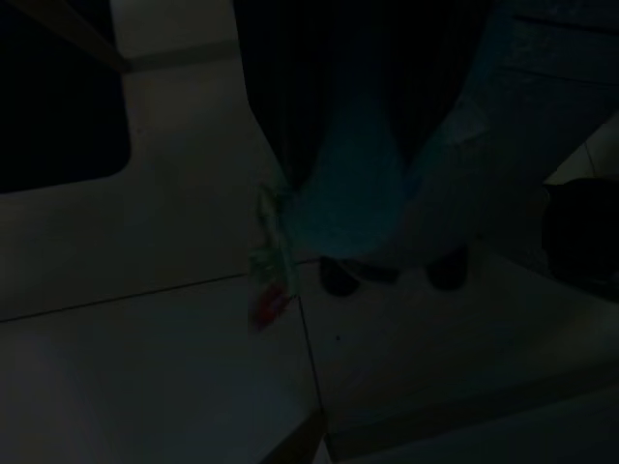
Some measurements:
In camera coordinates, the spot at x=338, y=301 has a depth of 63.0 centimeters.
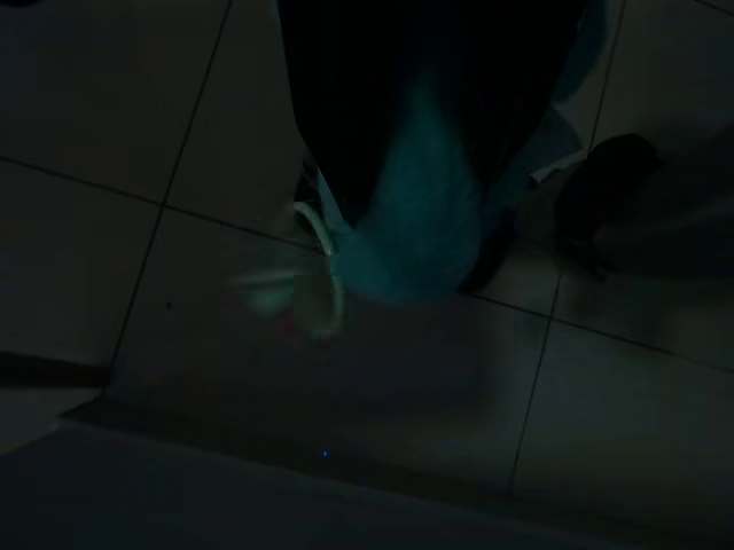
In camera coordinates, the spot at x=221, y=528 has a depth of 34.9 centimeters.
